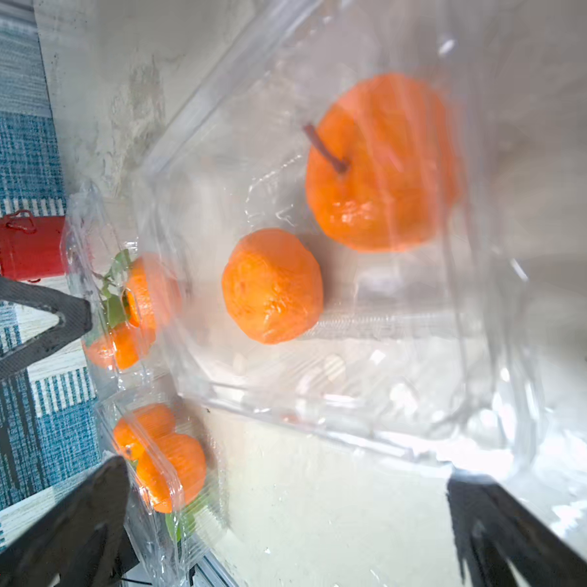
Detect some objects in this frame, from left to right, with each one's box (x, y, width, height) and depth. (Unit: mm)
green leaf: [102, 295, 25, 35]; 282 mm
green leaf: [165, 509, 31, 33]; 280 mm

